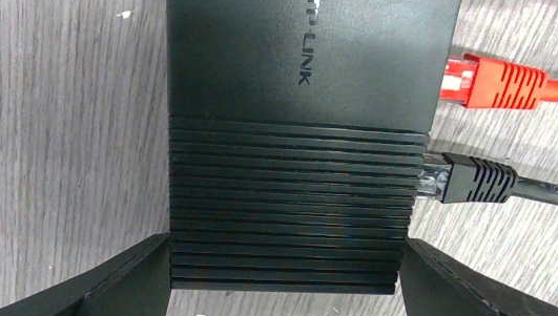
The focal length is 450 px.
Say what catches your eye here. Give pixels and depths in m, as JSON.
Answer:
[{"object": "switch", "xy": [311, 61], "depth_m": 0.109}]

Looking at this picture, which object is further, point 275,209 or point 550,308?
point 275,209

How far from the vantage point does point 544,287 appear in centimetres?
16.9

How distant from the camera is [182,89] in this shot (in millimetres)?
110

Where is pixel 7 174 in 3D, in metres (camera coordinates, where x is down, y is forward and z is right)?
(0.005, 0.138, -0.082)

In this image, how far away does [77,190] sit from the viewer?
14.2cm

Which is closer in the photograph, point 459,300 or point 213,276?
point 459,300

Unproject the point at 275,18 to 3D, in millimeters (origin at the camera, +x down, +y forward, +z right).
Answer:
(-31, 105, -1)

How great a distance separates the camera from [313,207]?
0.397 ft

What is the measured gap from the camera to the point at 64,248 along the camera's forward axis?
0.149 metres

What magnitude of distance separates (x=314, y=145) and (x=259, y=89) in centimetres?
2.0

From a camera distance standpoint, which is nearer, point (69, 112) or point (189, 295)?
point (69, 112)

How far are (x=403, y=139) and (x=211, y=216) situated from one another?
5.4 cm

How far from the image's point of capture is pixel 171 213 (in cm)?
12.0

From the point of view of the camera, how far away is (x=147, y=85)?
0.431 feet

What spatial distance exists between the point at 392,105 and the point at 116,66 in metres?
0.076

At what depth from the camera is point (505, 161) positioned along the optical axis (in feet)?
0.485

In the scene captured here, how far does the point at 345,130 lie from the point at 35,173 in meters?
0.094
